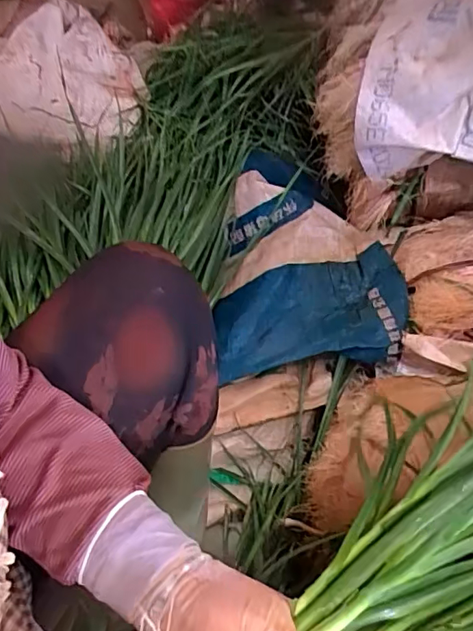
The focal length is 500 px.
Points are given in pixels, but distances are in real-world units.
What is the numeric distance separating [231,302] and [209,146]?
0.312m

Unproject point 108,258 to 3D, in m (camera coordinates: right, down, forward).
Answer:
(-0.097, -0.043, 0.382)

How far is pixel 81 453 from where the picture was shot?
0.320m

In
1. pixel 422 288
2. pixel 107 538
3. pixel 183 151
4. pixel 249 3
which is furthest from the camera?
pixel 249 3

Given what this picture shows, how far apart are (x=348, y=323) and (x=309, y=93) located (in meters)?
0.506

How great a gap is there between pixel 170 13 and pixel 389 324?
3.605 feet

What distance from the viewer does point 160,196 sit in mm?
877

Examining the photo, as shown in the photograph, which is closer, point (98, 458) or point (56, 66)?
point (98, 458)

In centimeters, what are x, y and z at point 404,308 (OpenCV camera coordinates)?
(23.2, -0.8, 71.8)

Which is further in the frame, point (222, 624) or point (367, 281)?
point (367, 281)

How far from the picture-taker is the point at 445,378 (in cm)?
67.0

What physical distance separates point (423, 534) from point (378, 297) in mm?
468

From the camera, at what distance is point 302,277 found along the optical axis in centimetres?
75.9

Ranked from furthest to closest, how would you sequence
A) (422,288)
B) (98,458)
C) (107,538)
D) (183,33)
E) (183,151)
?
(183,33), (183,151), (422,288), (98,458), (107,538)

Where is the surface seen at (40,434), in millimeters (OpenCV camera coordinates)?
(-126, 76, 311)

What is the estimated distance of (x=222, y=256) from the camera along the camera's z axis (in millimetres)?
874

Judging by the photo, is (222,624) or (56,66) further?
(56,66)

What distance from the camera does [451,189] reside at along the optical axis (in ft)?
2.699

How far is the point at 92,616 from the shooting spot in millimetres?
494

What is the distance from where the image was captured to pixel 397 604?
0.907ft

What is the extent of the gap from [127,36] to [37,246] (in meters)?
0.947

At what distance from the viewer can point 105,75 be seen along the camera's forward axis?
1184 millimetres

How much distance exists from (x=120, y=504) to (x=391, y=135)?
600 mm
